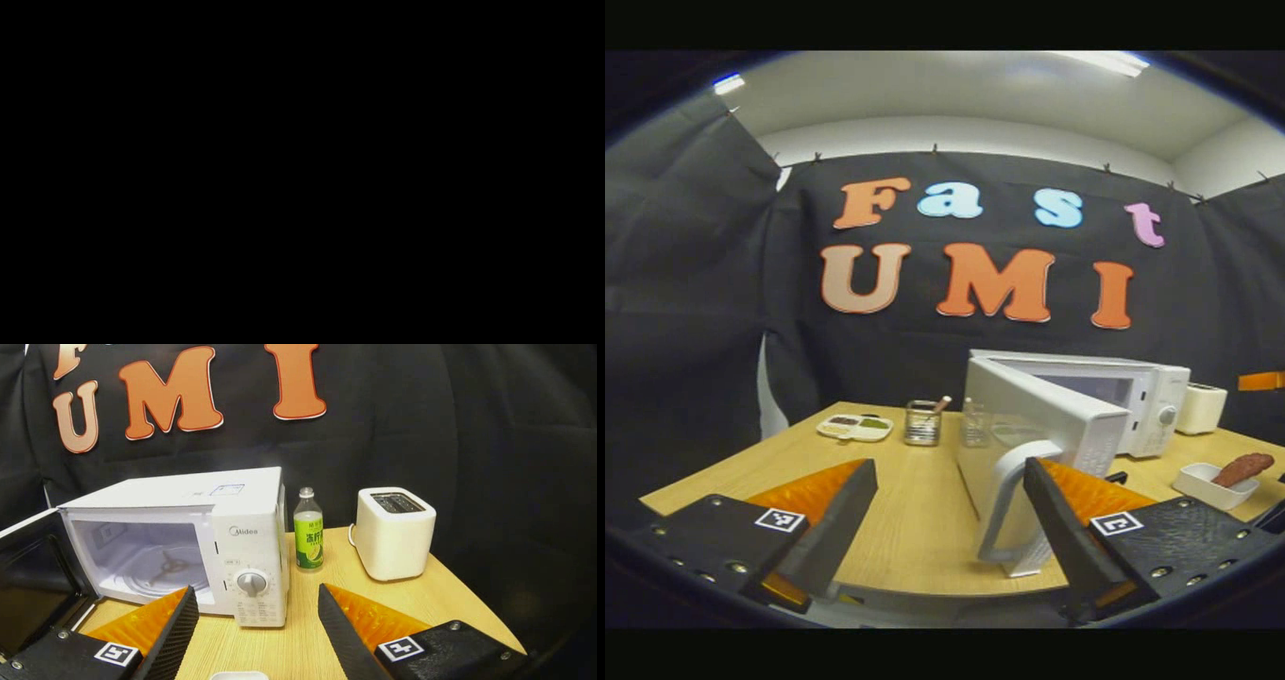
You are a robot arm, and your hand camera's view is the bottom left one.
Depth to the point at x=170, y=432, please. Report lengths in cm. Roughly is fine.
68
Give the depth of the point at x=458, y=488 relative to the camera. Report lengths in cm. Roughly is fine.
76
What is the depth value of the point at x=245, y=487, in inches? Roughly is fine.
16
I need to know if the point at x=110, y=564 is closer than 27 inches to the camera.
yep
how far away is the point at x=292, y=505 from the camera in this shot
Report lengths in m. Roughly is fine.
0.79
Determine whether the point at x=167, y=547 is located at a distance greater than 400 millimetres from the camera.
yep
